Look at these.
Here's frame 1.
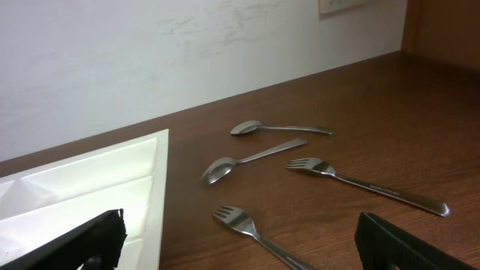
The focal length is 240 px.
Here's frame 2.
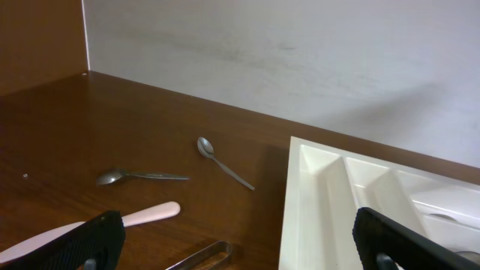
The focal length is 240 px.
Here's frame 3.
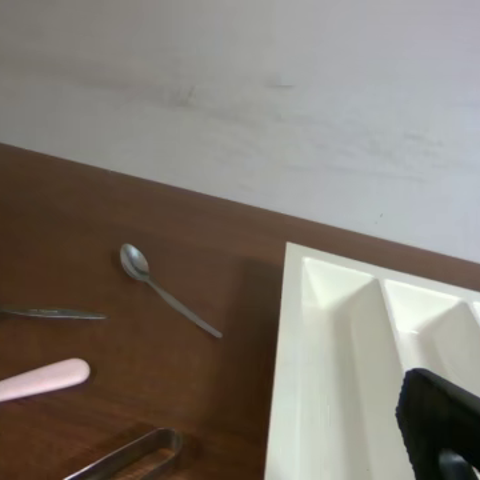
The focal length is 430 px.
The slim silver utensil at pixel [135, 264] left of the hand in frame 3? yes
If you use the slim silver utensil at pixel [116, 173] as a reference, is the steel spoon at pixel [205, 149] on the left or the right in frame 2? right
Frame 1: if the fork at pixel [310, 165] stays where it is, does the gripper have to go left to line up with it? no
